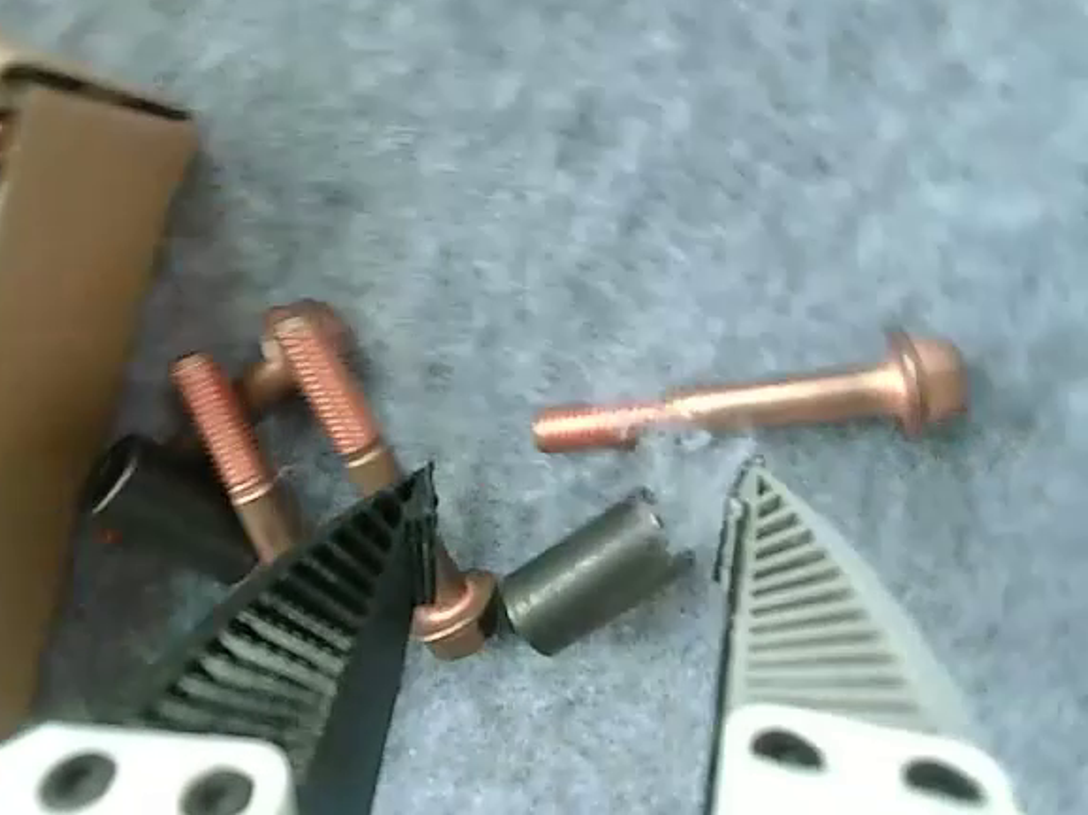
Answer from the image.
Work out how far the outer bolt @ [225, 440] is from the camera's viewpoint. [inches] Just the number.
6.5

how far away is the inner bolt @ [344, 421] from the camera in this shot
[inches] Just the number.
6.2

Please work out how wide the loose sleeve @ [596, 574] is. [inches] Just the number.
0.7

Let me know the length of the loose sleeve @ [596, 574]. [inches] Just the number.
1.4

